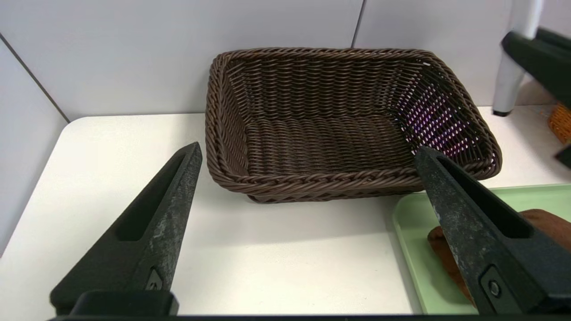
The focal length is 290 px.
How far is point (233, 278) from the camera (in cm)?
29.6
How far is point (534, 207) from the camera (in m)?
0.366
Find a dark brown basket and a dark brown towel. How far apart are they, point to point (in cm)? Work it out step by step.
Dark brown basket: pixel (324, 115), depth ≈ 42.4 cm
Dark brown towel: pixel (550, 223), depth ≈ 28.2 cm
Offset in the image plane ≈ 24.3 cm
Depth offset = 42.4 − 28.2 = 14.2 cm
Total distance = √(offset in the image plane² + depth offset²) = √(24.3² + 14.2²) = 28.1 cm
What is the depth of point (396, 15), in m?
0.340
